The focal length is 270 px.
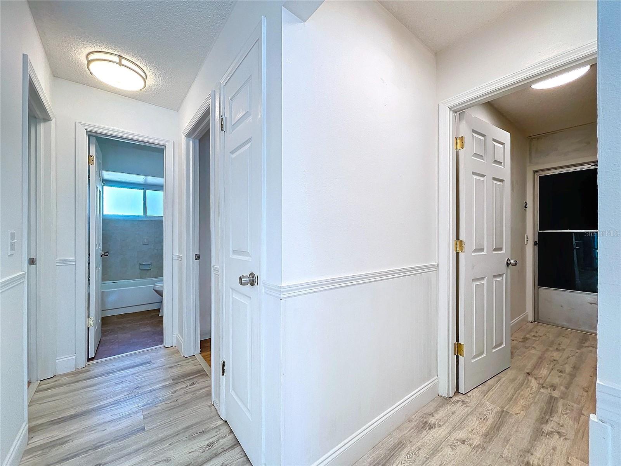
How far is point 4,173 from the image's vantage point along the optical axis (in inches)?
50.0

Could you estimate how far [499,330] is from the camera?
2.25 m

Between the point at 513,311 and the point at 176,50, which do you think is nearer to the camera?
the point at 176,50

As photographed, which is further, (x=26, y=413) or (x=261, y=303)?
(x=26, y=413)

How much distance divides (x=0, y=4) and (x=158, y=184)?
3.94 metres

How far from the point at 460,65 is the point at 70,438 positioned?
10.9 ft

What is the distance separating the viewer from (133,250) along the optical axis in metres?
4.63

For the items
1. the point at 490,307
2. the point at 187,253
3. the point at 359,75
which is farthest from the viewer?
the point at 187,253

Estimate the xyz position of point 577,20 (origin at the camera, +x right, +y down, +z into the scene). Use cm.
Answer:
(133, -106, 137)

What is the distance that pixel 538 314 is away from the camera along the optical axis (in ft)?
11.9

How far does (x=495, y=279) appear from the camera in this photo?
2.22m

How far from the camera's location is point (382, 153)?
158 centimetres

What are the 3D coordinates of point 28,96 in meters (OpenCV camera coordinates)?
(-1.84, -0.89, 1.79)

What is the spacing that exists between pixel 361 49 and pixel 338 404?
1834mm

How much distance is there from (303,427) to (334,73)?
165 centimetres

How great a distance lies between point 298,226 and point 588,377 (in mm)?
2757

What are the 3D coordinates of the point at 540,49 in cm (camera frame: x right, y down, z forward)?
(125, -100, 150)

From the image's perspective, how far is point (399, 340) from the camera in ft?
5.44

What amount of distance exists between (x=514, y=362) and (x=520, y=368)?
0.12 metres

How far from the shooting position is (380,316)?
5.08ft

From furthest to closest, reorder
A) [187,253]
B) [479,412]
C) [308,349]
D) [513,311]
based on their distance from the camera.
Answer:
[513,311] → [187,253] → [479,412] → [308,349]

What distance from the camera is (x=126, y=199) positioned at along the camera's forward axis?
4.70m
